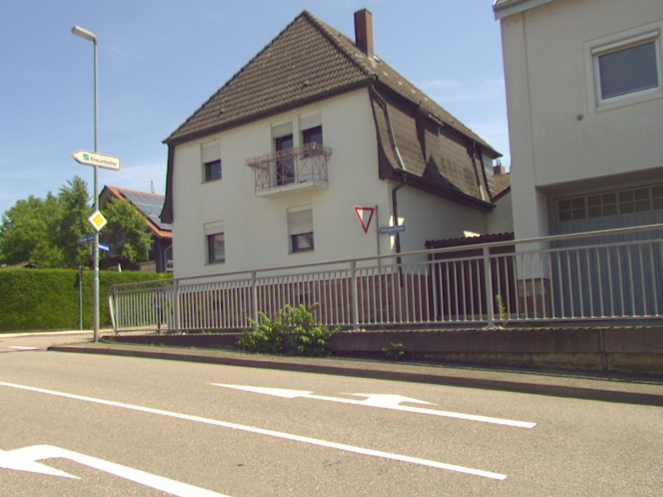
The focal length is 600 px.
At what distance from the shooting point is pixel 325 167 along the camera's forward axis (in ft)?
59.8

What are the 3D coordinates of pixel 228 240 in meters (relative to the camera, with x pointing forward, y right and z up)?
(20.26, -3.53, 0.25)

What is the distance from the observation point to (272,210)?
63.3ft

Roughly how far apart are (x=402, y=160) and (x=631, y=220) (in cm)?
604

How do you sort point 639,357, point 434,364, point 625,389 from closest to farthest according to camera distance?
point 625,389, point 639,357, point 434,364

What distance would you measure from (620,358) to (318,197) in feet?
36.9

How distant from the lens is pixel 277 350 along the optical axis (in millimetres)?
11664

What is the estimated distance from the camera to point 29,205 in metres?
74.1

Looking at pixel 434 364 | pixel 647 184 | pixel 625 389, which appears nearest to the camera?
pixel 625 389

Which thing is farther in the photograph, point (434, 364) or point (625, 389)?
point (434, 364)

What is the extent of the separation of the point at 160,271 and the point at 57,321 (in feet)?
32.2

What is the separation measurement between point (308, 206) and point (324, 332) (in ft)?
26.3

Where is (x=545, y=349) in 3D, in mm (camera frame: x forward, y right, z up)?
(8843, 3011, -1400)

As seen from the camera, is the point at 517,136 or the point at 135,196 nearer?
the point at 517,136

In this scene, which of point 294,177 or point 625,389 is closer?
point 625,389

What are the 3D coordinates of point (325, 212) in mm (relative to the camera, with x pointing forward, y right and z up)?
(18166, -212, 1069)

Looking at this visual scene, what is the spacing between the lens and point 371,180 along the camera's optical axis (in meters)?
17.4

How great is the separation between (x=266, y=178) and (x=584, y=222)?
9323 millimetres

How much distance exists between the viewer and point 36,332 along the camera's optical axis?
27.3 metres

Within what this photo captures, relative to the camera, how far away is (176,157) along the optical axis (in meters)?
21.9

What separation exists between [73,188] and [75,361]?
71.0ft

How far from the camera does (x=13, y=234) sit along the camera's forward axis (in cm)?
7045

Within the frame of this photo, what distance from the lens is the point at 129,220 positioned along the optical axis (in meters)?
33.5
